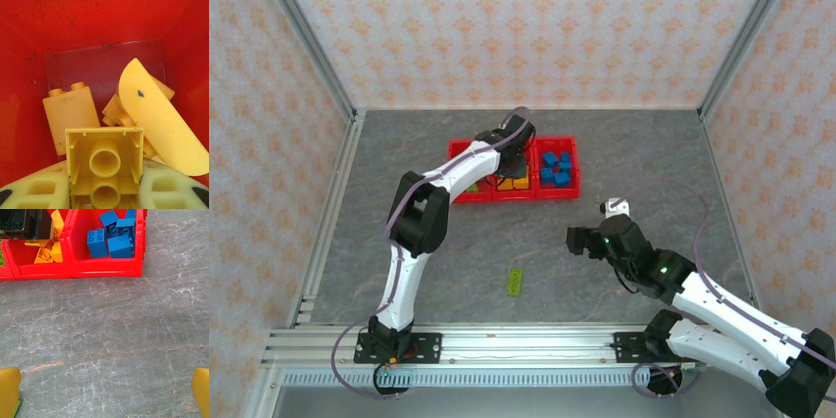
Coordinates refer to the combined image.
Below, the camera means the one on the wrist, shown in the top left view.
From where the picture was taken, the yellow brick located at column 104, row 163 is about 8.1 centimeters away.
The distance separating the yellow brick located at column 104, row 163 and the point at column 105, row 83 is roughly 8.1 centimeters.
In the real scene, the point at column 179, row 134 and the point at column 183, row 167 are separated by 1.8 centimeters, point to point.
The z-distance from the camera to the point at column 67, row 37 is 13.3 centimeters.
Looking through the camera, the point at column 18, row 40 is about 11.7 centimeters away.
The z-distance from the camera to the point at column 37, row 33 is 12.4 centimeters.
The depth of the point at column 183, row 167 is 9.1 centimeters.
